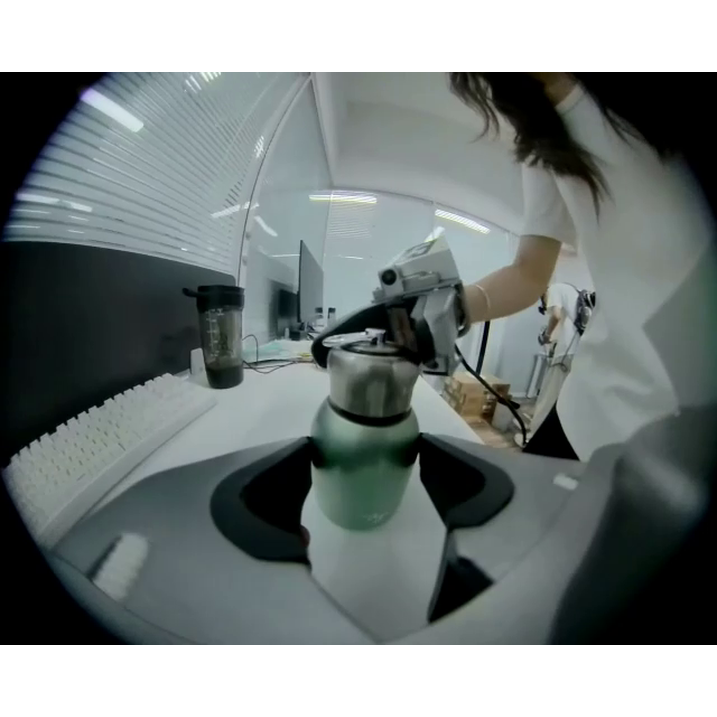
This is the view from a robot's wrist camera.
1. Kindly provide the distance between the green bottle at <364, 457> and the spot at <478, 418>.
Approximately 188.7 cm
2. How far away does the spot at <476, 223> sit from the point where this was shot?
Approximately 152.6 cm
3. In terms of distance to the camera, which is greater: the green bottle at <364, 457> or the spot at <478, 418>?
The spot at <478, 418>
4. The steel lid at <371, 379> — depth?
Approximately 8.6 cm
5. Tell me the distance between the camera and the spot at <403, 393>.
Approximately 9.3 cm
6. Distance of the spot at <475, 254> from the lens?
Approximately 162.8 cm
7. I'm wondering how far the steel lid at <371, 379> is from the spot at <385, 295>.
Approximately 12.4 cm
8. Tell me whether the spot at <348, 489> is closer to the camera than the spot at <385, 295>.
Yes
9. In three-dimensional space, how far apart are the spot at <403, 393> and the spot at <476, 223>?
Approximately 263.6 cm
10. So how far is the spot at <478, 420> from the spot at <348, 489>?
Approximately 185.1 cm
